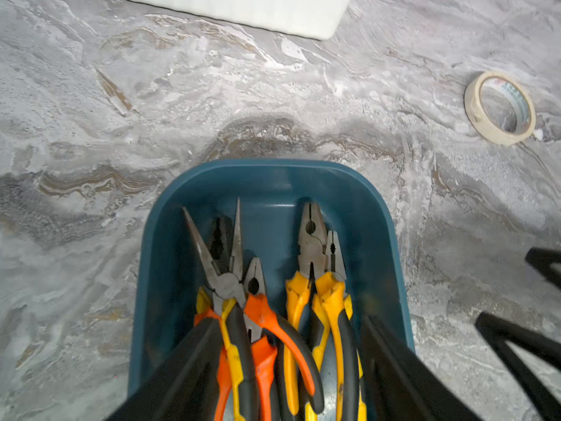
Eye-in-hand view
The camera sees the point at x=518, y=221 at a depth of twenty-seven centimetres.
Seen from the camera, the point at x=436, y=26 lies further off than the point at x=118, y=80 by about nine centimetres.
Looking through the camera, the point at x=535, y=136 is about thirty centimetres away.
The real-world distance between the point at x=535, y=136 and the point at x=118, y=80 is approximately fifty-one centimetres.
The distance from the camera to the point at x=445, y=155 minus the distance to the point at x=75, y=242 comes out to eight centimetres.
